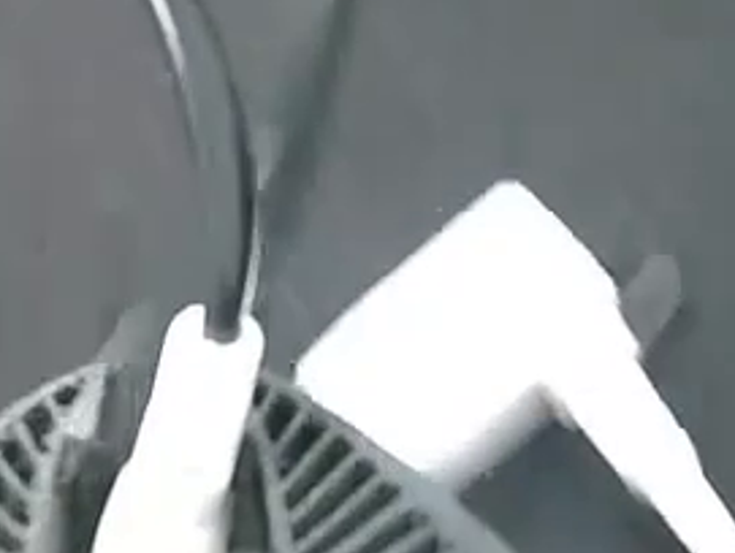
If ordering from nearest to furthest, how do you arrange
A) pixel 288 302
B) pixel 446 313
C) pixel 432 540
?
pixel 432 540
pixel 446 313
pixel 288 302

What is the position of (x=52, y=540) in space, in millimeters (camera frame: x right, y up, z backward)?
(-27, -23, -105)

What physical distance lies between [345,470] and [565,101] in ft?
0.459

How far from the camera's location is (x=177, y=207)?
234 millimetres

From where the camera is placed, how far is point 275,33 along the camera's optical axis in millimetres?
247

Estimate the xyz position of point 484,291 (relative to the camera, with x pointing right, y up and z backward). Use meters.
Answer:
(0.018, -0.002, -0.193)

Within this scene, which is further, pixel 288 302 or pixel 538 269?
pixel 288 302

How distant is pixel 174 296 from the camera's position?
227 mm

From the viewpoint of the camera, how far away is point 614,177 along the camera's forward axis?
230 millimetres

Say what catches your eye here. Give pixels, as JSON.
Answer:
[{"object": "black cable", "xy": [174, 12]}]

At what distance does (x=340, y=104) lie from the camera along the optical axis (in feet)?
0.787

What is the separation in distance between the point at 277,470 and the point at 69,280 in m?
0.126

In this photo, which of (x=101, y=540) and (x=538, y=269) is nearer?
(x=101, y=540)

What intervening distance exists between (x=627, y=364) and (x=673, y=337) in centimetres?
2.6

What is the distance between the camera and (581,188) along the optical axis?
0.229 m

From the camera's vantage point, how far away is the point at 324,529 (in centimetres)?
10.6

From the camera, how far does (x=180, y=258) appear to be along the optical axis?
23.0 centimetres

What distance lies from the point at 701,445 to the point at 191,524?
122 mm
